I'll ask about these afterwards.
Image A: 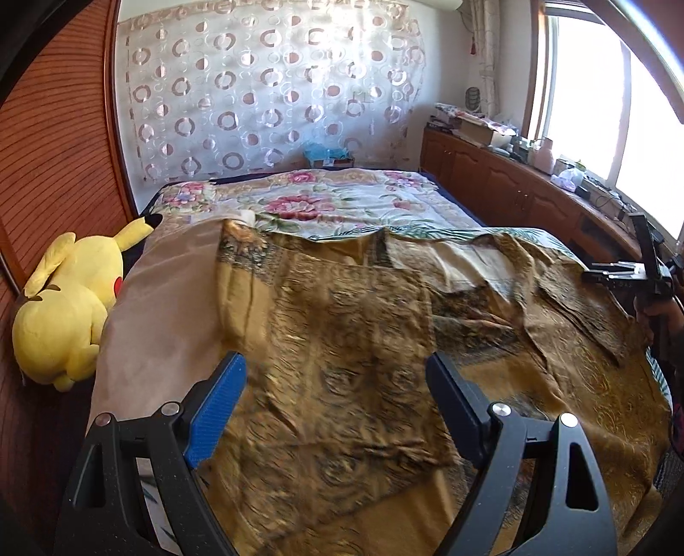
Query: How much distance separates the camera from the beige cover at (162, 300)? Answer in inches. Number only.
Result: 7.1
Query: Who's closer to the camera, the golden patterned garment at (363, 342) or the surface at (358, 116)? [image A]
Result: golden patterned garment at (363, 342)
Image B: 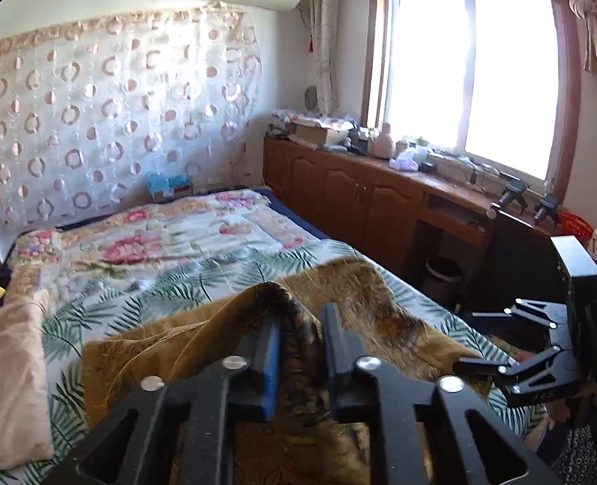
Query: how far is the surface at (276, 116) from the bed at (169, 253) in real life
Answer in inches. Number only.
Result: 61.0
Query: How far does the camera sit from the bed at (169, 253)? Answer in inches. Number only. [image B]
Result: 36.5
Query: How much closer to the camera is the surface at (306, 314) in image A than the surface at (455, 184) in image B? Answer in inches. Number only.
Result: 43.0
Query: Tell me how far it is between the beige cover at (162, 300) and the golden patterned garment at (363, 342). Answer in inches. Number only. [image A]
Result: 6.4
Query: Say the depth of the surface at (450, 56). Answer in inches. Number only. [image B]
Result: 49.7
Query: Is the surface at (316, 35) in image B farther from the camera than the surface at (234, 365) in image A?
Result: Yep
